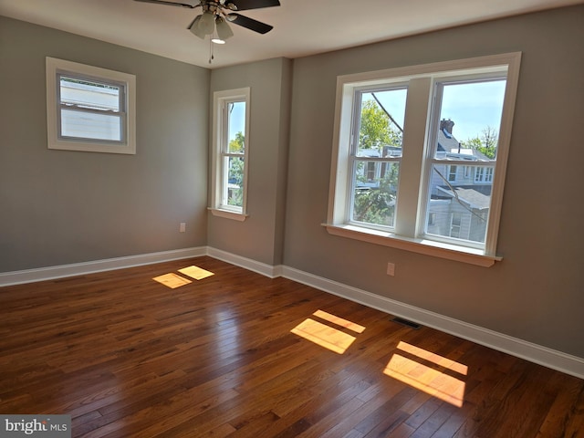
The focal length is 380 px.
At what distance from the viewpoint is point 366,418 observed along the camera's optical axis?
208cm

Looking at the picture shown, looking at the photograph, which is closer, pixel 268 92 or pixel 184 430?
pixel 184 430

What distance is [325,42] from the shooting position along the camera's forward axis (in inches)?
142

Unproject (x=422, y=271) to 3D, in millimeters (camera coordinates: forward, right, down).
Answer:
(3373, 1152, 465)

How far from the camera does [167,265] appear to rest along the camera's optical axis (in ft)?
15.7

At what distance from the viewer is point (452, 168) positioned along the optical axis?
3227 mm

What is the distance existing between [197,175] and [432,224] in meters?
3.13

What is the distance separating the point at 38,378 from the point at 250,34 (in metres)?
3.10

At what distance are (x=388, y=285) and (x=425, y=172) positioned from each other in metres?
1.10

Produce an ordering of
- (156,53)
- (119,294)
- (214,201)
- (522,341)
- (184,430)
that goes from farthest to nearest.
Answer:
1. (214,201)
2. (156,53)
3. (119,294)
4. (522,341)
5. (184,430)

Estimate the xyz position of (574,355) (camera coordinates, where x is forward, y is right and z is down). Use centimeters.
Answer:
(264, 196, 95)

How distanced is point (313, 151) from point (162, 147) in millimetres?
1930

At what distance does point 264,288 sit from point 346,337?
1.29 meters

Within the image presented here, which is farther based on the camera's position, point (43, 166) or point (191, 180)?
point (191, 180)

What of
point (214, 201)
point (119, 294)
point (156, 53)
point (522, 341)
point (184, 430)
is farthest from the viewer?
point (214, 201)

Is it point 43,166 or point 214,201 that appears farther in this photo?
point 214,201

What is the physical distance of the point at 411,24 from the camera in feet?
9.93

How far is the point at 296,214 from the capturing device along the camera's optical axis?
4402 mm

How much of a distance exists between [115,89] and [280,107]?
6.11 ft

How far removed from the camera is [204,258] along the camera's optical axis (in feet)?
17.0

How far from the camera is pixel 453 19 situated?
9.46ft

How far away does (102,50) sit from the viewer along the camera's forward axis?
4.06 metres

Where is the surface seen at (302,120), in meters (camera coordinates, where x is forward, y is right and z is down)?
(4.22, 0.12, -1.09)
